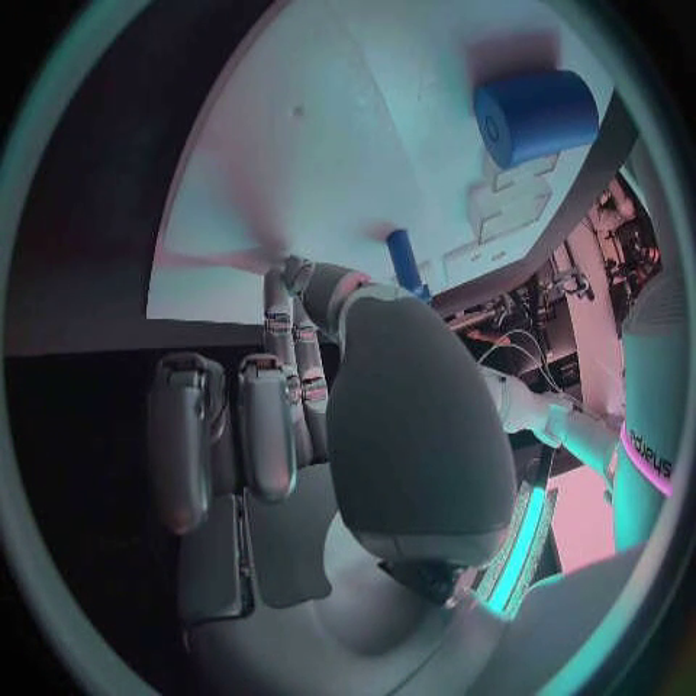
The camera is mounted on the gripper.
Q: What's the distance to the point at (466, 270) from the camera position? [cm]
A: Maybe 23.7 cm.
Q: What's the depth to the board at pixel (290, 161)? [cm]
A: It's roughly 7.2 cm from the lens.
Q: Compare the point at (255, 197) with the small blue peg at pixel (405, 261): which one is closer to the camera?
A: The point at (255, 197), I think.
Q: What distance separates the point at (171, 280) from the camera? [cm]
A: 10.7 cm from the camera.
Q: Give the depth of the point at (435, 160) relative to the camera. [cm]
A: The depth is 8.3 cm.
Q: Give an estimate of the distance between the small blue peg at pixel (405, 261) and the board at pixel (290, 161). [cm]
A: They're about 8.4 cm apart.
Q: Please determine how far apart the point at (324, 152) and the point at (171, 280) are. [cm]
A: That's roughly 12.5 cm.
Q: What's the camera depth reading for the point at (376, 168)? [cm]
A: The camera is 8.6 cm from the point at (376, 168).
